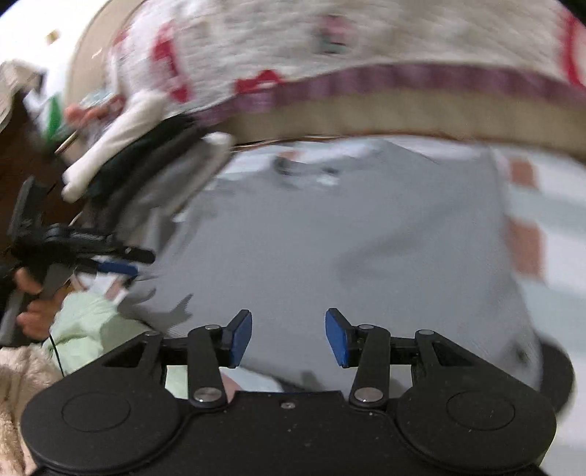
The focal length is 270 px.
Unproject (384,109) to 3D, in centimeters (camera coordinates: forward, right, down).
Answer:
(39.7, 16.4, -24.5)

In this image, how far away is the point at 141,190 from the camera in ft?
1.575

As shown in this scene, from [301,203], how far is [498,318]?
0.293 m

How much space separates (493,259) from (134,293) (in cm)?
52.2

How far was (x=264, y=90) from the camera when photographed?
1.523ft

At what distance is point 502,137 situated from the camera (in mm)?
293

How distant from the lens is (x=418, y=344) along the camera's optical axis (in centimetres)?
7.9

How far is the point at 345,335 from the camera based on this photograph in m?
0.096

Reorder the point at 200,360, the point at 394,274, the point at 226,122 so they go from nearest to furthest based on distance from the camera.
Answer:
the point at 200,360 < the point at 394,274 < the point at 226,122

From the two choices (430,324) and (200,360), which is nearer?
(200,360)

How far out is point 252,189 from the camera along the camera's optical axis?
47.5cm

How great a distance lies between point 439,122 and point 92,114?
1.020 m

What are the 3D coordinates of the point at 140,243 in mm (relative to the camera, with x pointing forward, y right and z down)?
(506, -305, -22)

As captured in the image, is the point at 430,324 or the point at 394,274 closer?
the point at 430,324

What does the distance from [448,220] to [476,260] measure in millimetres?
61

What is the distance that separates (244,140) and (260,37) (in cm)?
30.7

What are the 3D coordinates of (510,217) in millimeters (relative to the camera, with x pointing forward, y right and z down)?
(224, 243, -40)

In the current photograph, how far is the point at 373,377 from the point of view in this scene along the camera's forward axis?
0.062m

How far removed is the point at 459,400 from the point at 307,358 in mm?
195

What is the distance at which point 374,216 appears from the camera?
31.0 centimetres

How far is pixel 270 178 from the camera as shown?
0.478 meters

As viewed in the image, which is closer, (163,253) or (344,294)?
(344,294)

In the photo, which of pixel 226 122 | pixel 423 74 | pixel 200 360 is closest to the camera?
pixel 200 360
